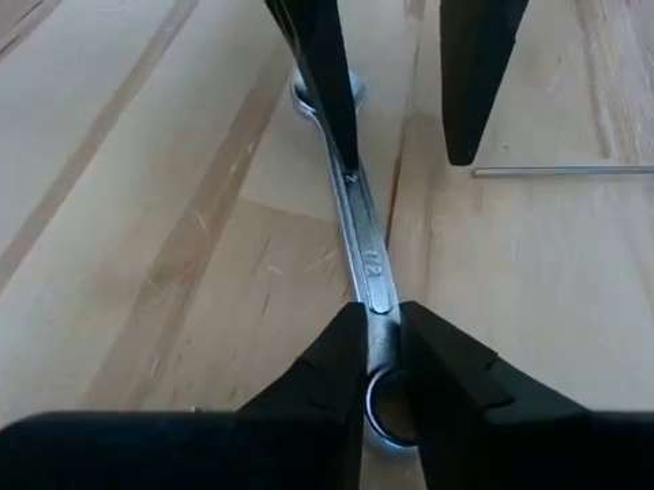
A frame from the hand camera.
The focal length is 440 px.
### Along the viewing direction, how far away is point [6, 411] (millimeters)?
The depth is 88 mm.

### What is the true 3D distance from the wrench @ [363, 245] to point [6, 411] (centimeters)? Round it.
I get 8 cm.

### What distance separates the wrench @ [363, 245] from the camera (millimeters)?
Approximately 103 mm.

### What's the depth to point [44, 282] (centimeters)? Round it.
Approximately 10 cm.

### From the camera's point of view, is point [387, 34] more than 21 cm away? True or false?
False

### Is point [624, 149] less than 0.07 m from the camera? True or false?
False

